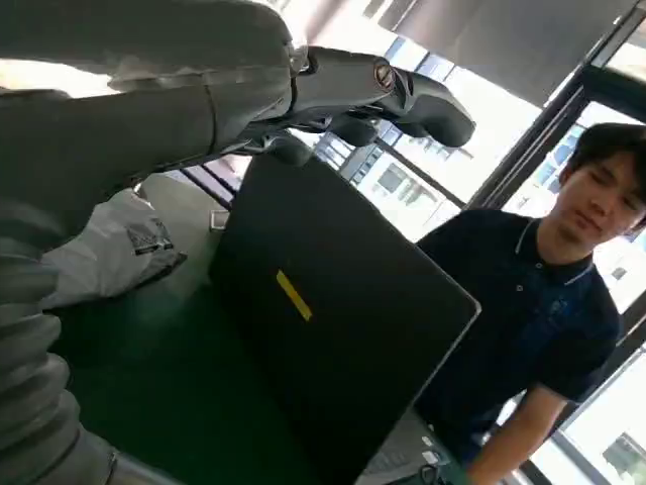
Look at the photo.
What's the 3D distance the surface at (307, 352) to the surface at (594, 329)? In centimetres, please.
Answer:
about 69.6 cm
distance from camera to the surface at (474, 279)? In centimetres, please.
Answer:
about 95.0 cm
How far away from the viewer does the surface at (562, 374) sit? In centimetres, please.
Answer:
about 87.4 cm
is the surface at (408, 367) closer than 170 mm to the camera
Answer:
no
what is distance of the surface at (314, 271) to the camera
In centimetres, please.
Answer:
about 46.7 cm
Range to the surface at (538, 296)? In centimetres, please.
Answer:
about 87.6 cm
